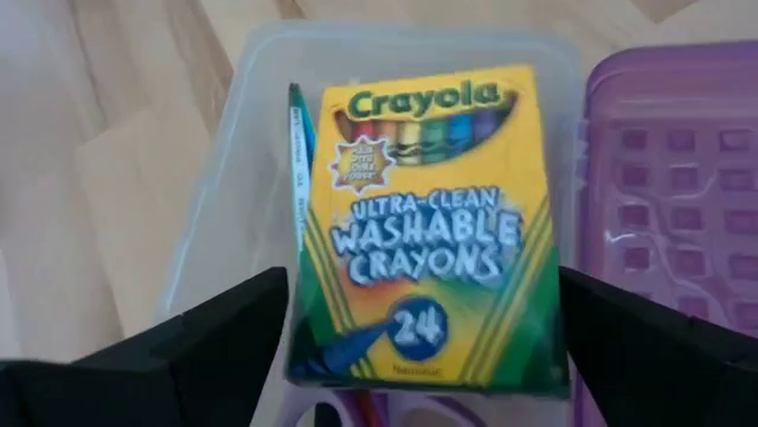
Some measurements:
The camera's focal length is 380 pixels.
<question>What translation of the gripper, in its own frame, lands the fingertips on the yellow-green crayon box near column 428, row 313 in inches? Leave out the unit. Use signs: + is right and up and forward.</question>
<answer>0.1, -0.2, -0.4</answer>
